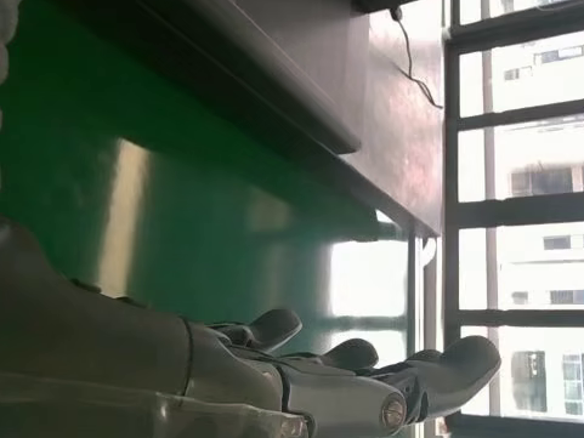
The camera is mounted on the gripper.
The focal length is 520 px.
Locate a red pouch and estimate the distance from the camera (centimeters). can't see any red pouch
Given 24 cm, is point (293, 20) nearer the camera than that? Return a boolean. false
Answer this for the image: point (300, 97) closer to the camera than the green belt at (123, 214)? Return a boolean. false
From where this photo was taken, how far away is point (376, 291), in centimeters? 67.5
